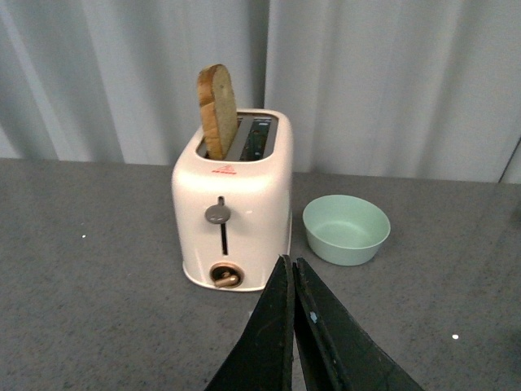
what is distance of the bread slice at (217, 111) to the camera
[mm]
Approx. 354 mm.
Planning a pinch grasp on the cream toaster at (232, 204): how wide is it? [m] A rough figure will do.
Approx. 0.12 m.
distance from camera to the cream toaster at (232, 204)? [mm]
Approx. 312 mm.
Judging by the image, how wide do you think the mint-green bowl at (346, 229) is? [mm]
Approx. 117 mm.
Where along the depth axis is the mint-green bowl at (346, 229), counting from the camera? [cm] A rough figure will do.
Approx. 51 cm.
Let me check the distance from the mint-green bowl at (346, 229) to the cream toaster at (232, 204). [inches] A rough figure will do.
Approx. 10 in.
